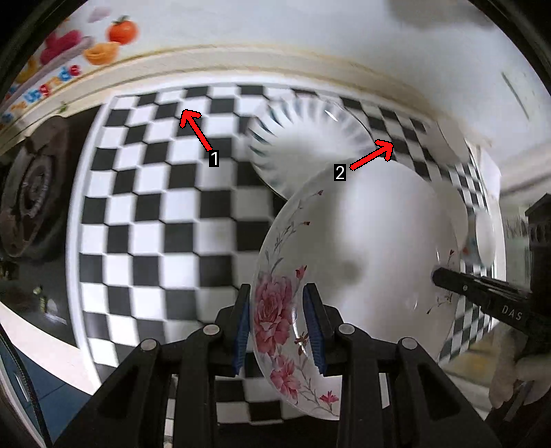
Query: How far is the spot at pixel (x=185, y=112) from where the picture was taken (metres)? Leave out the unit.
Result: 0.267
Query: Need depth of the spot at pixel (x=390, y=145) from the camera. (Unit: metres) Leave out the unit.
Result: 0.320
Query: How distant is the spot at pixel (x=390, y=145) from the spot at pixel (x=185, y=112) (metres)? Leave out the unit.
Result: 0.353
